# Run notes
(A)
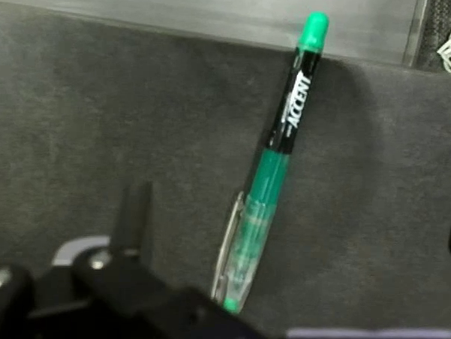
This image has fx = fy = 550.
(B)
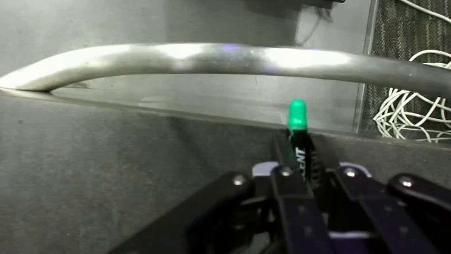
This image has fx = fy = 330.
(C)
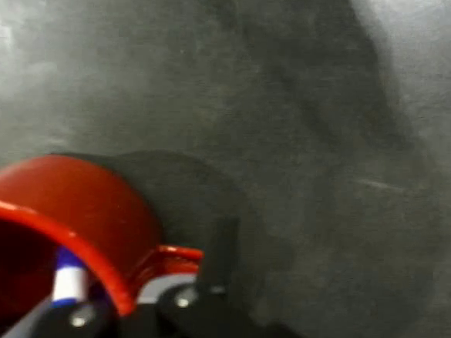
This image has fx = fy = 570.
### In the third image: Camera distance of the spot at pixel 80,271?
approximately 20.6 cm

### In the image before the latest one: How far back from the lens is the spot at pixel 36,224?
approximately 17.2 cm

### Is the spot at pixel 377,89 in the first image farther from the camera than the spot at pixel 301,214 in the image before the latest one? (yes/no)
yes

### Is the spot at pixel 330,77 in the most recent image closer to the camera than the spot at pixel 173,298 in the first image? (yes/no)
no

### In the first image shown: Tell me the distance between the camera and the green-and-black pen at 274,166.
approximately 22.7 cm

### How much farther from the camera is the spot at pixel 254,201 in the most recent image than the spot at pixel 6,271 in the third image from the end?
13.1 cm

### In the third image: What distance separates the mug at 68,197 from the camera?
approximately 18.3 cm

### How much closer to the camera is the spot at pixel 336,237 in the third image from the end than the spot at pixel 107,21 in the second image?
75.4 cm

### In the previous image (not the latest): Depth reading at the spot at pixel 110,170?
approximately 17.0 cm

